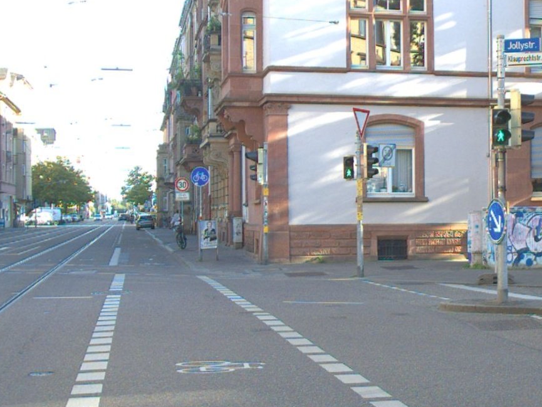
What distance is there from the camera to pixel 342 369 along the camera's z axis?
9859mm

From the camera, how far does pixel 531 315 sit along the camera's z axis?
14.5m

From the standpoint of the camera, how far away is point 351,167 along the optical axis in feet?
102

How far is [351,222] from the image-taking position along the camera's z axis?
31.2m

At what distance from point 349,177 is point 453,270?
12.5 ft

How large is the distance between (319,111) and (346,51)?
1985 millimetres

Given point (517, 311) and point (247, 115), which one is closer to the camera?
point (517, 311)

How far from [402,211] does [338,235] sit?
7.18ft

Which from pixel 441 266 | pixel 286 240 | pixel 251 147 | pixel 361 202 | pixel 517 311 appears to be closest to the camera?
pixel 517 311

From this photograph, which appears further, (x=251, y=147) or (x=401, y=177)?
(x=251, y=147)

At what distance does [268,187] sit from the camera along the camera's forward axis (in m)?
30.6

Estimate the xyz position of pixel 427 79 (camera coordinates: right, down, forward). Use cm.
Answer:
(491, -370, 3147)

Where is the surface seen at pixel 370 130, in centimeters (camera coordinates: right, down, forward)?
(310, -218, 3148)

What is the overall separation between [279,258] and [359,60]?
919cm

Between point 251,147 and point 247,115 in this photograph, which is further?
point 251,147

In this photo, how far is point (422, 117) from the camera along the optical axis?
31.4 m

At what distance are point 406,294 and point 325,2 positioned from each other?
45.6 feet

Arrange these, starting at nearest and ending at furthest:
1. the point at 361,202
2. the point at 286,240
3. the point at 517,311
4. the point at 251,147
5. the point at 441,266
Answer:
the point at 517,311 < the point at 361,202 < the point at 441,266 < the point at 286,240 < the point at 251,147

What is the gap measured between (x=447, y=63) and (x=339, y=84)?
357 cm

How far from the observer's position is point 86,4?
2313cm

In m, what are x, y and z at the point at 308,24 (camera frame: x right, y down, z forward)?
(1.15, -5.23, 31.01)

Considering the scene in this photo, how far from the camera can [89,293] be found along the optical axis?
20.2 metres

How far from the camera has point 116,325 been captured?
14.1 m
